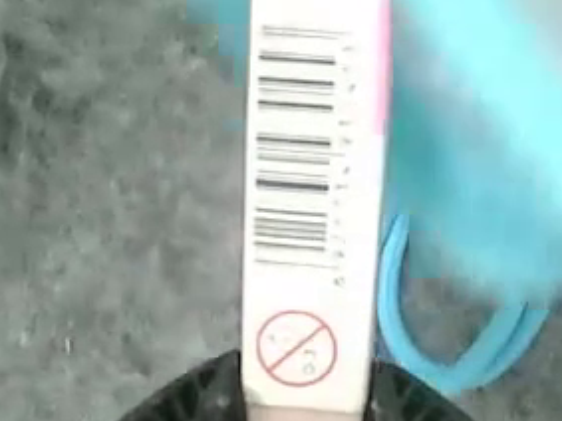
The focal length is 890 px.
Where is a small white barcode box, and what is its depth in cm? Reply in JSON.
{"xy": [320, 26], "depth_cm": 10.6}
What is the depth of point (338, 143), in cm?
10.9
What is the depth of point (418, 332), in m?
0.216
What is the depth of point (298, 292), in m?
0.112
